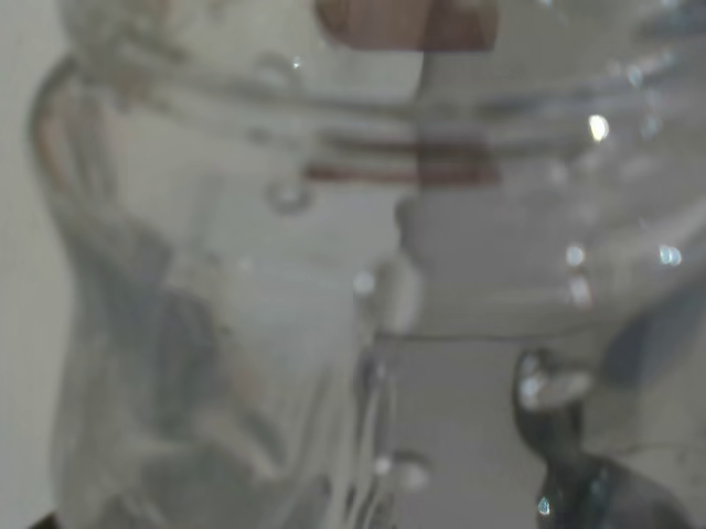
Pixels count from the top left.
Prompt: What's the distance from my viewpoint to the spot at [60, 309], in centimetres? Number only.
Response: 20.7

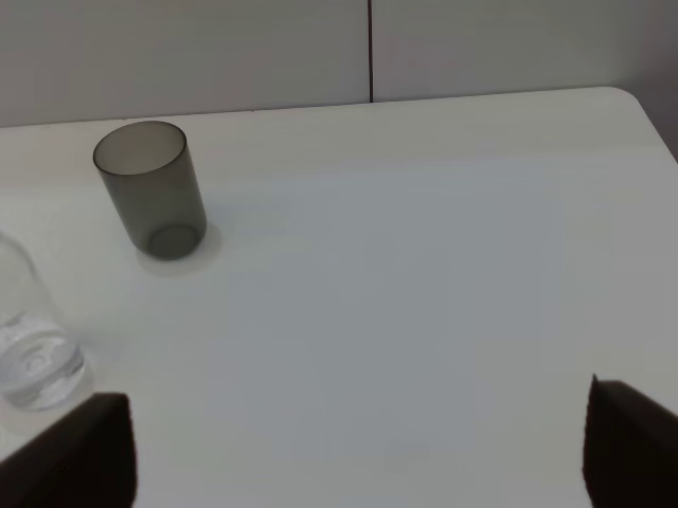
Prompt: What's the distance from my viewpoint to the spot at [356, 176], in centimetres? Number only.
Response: 57.7

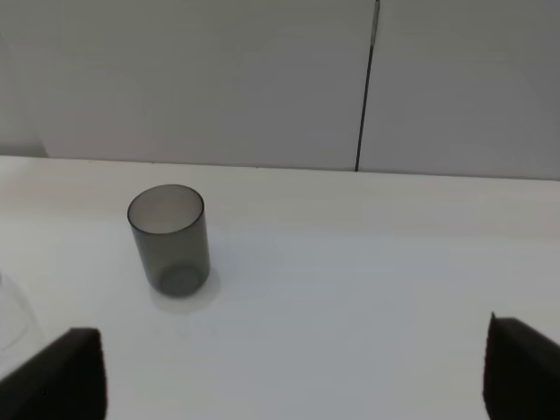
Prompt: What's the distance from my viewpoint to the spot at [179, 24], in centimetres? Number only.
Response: 54.5

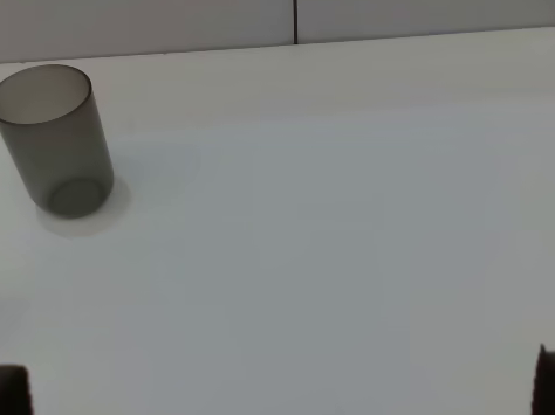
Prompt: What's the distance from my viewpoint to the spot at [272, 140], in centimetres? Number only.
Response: 56.4

